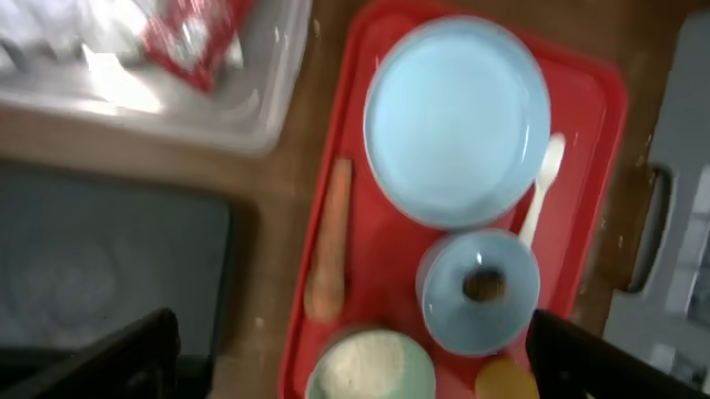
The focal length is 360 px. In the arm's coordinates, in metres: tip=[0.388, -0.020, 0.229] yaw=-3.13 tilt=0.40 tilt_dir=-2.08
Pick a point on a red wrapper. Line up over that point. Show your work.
Red wrapper: pixel (189, 37)
Where the gripper would land: (300, 207)
Gap right in the image: about -0.081 m
Gap up in the image: about 0.131 m
Image right, in the arm's axes = (cos(yaw), sin(yaw)) = (cos(-3.13), sin(-3.13)) = (-1.000, -0.012)
Image up, in the arm's axes = (-sin(yaw), cos(yaw)) = (0.012, -1.000)
Move = gap right * image right + gap up * image up = -0.081 * (-1.000, -0.012) + 0.131 * (0.012, -1.000) = (0.083, -0.130) m
Target = tip + move = (0.388, -0.020) + (0.083, -0.130) = (0.471, -0.150) m
Length of the move = sqrt(0.083^2 + (-0.130)^2) = 0.154 m
Already lined up (within 0.02 m)? 0.154 >= 0.02, so no
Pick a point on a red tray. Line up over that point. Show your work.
Red tray: pixel (391, 242)
Where the gripper would land: (300, 207)
Gap right in the image: about 0.087 m
Gap up in the image: about -0.036 m
Image right, in the arm's axes = (cos(yaw), sin(yaw)) = (cos(-3.13), sin(-3.13)) = (-1.000, -0.012)
Image up, in the arm's axes = (-sin(yaw), cos(yaw)) = (0.012, -1.000)
Move = gap right * image right + gap up * image up = 0.087 * (-1.000, -0.012) + (-0.036) * (0.012, -1.000) = (-0.087, 0.035) m
Target = tip + move = (0.388, -0.020) + (-0.087, 0.035) = (0.301, 0.015) m
Length of the move = sqrt((-0.087)^2 + 0.035^2) = 0.094 m
Already lined up (within 0.02 m)? 0.094 >= 0.02, so no
